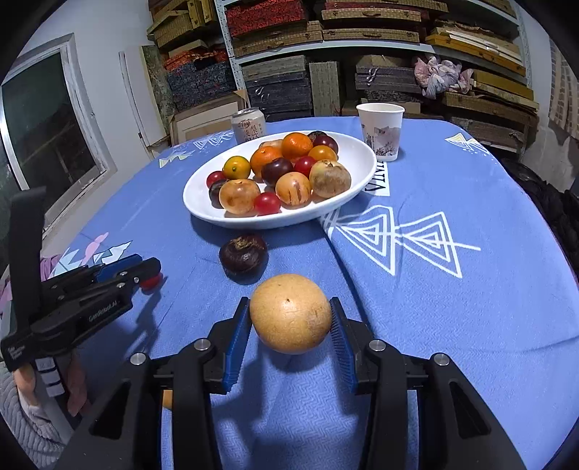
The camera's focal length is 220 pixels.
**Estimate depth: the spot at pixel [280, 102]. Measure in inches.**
The camera sees the spot at pixel [280, 102] at a depth of 45.5 in.

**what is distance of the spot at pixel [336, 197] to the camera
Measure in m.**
The spot at pixel [336, 197] lies at roughly 0.190 m from the camera.

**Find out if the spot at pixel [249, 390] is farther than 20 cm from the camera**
No.

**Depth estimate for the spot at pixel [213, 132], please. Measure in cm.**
The spot at pixel [213, 132] is at a depth of 124.4 cm.

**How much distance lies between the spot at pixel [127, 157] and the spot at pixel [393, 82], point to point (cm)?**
Measured in 3D, the distance from the spot at pixel [127, 157] to the spot at pixel [393, 82] is 167.3 cm.

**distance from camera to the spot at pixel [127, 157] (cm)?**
The spot at pixel [127, 157] has a depth from the camera of 108.7 cm.

